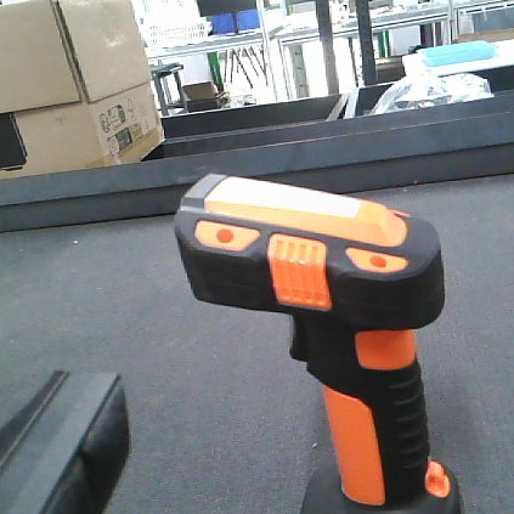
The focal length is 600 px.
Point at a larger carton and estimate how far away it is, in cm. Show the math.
Pixel: (40, 83)
Opposite edges: (26, 2), (48, 172)
Span in the image = √((48 − 26)² + (172 − 2)²) = 171 px
True span ≈ 23.3 cm
Distance = focal length × true span ÷ span in the image = 600 × 23.3 ÷ 171 = 81.8 cm
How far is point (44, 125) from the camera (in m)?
0.86
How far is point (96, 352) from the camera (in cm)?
52.7
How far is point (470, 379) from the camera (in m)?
0.41
